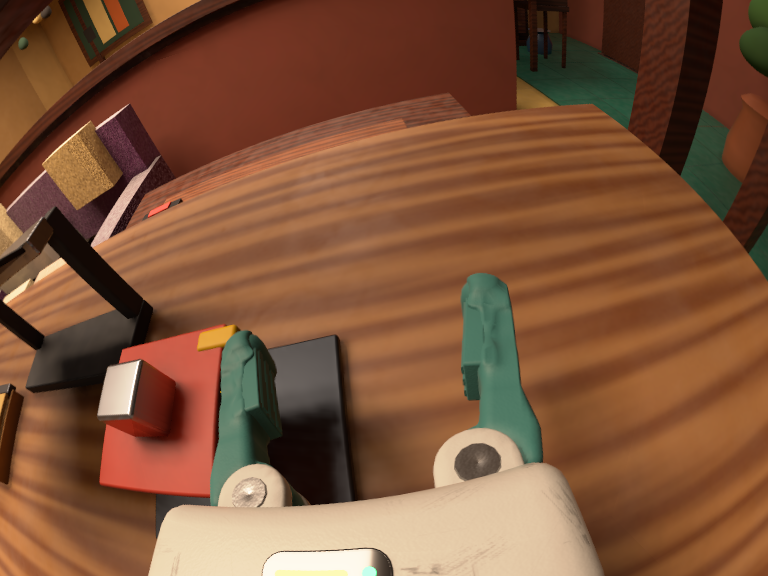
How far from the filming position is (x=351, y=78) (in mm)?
1589

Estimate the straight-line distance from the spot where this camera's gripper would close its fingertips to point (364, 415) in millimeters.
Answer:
69

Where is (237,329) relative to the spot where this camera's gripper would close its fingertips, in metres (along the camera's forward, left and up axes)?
(0.004, 0.051, -0.002)

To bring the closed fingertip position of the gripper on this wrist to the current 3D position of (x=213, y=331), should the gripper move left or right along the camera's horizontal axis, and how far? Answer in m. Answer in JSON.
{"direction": "left", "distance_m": 0.062}

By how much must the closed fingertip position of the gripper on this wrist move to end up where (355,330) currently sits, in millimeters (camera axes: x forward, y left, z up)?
(78, 9, -11)

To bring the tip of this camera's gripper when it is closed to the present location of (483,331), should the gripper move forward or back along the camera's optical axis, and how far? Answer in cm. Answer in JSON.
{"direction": "back", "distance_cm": 3.0}

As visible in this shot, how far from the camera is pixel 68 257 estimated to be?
0.166 meters

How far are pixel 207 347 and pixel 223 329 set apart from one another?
0.40 inches

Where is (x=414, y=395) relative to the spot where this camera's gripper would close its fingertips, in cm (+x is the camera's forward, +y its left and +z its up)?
(4.6, -2.4, -4.2)

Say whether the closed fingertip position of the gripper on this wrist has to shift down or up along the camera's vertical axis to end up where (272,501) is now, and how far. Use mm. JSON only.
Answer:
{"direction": "down", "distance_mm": 31}

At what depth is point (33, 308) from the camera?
0.334 meters

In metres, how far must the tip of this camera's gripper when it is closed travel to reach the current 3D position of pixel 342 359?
0.074

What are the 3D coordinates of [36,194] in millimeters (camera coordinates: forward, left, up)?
(1220, 2147, 578)

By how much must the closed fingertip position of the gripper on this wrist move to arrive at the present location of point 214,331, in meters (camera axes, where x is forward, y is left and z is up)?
(0.003, 0.061, -0.004)

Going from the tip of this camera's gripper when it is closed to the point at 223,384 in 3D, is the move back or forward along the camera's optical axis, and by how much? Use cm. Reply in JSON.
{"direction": "back", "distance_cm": 2.2}

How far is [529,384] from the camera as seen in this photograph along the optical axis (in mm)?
158

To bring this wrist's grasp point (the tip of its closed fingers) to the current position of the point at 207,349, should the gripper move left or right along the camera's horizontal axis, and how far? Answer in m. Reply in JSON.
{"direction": "left", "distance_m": 0.063}

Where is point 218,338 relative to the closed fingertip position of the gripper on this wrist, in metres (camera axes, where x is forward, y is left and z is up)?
(0.000, 0.058, -0.006)

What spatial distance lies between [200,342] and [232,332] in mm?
16
